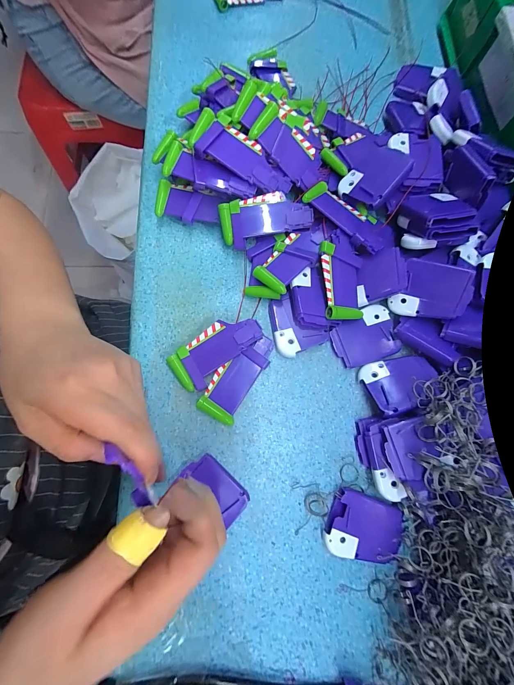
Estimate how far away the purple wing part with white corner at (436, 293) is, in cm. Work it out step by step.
Edges: (387, 299), (471, 299)
Actual size ≈ 7.7 cm
Size in pixels = 471 − 387 = 84 px
Focal length ≈ 290 px
Distance = focal length × actual size / size in pixels = 290 × 7.7 / 84 = 26.6 cm
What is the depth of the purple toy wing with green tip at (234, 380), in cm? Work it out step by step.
Edges: (264, 336), (214, 419)
Actual size ≈ 9.2 cm
Size in pixels = √((264 − 214)² + (419 − 336)²) = 97 px
Distance = focal length × actual size / size in pixels = 290 × 9.2 / 97 = 27.5 cm
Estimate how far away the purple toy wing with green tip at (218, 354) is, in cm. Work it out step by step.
Edges: (180, 384), (255, 320)
Actual size ≈ 9.4 cm
Size in pixels = √((255 − 180)² + (384 − 320)²) = 99 px
Distance = focal length × actual size / size in pixels = 290 × 9.4 / 99 = 27.5 cm
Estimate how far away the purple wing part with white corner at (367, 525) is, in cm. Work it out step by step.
Edges: (324, 526), (402, 525)
Actual size ≈ 6.7 cm
Size in pixels = √((402 − 324)² + (526 − 525)²) = 78 px
Distance = focal length × actual size / size in pixels = 290 × 6.7 / 78 = 24.9 cm
